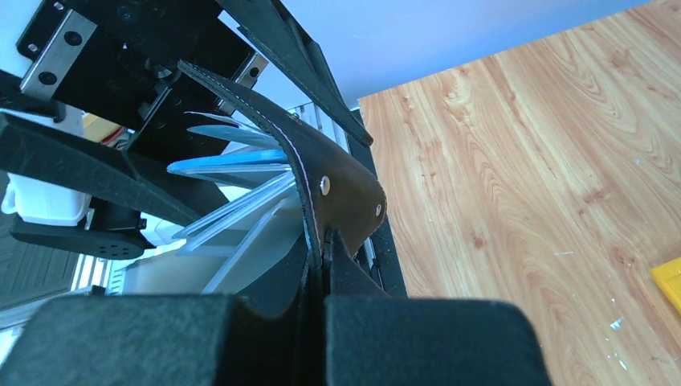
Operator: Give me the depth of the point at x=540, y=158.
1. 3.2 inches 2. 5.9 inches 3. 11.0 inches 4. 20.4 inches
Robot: 4. 20.4 inches
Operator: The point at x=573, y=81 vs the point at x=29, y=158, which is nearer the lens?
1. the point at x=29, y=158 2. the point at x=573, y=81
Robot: 1. the point at x=29, y=158
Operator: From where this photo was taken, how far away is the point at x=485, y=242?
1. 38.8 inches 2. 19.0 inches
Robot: 2. 19.0 inches
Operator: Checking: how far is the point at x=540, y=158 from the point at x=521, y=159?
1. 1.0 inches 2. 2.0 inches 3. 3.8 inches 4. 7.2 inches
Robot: 1. 1.0 inches
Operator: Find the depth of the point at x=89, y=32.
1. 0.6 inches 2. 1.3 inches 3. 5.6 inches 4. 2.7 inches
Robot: 3. 5.6 inches
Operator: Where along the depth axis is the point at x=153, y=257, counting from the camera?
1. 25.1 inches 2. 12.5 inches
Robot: 1. 25.1 inches
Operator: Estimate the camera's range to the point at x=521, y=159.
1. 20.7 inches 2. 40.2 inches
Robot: 1. 20.7 inches
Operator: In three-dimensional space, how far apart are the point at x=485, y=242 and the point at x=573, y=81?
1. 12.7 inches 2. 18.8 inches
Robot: 1. 12.7 inches
